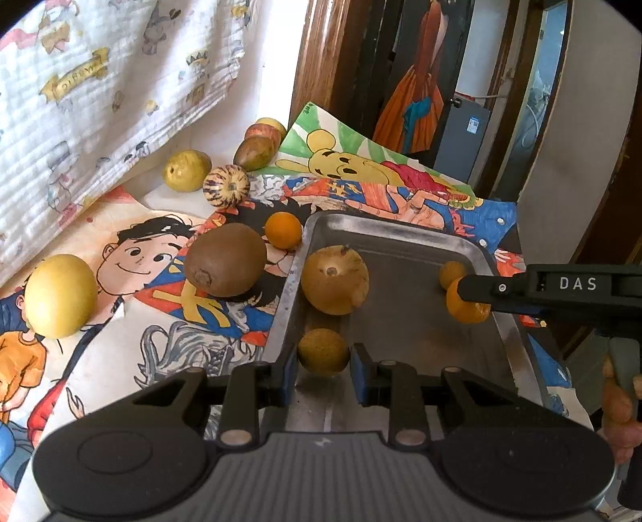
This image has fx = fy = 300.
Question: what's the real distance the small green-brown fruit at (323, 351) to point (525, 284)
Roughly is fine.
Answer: About 11 centimetres apart.

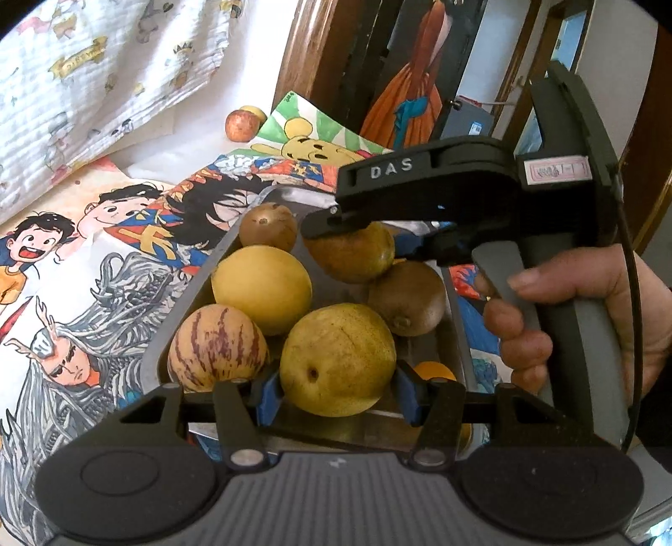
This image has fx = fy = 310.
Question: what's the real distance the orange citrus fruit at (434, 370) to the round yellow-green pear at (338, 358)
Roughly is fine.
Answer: About 9 centimetres apart.

